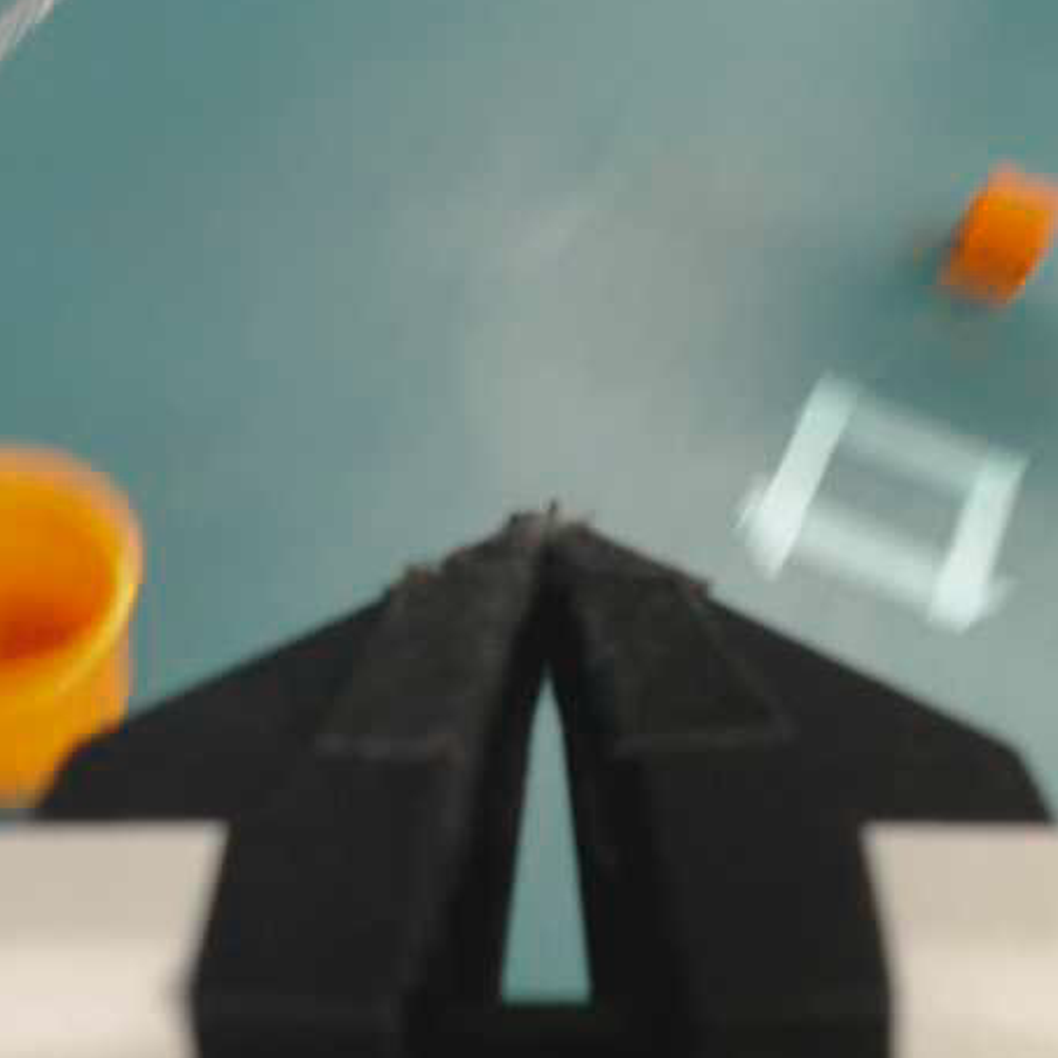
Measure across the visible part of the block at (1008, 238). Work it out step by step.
Physical size ≈ 2.9 cm
Opposite edges: (962, 215), (1044, 256)
Size in the image = sqrt((1044 - 962)^2 + (256 - 215)^2) = 92 px
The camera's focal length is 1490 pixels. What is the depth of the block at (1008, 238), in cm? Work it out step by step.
Depth = focal length * physical size / size in the image = 1490 * 2.9 / 92 = 47.0 cm
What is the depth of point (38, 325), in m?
0.426
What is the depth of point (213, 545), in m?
0.393
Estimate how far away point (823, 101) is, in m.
0.536
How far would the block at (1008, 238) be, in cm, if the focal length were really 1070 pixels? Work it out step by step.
Depth = focal length * physical size / size in the image = 1070 * 2.9 / 92 = 33.7 cm
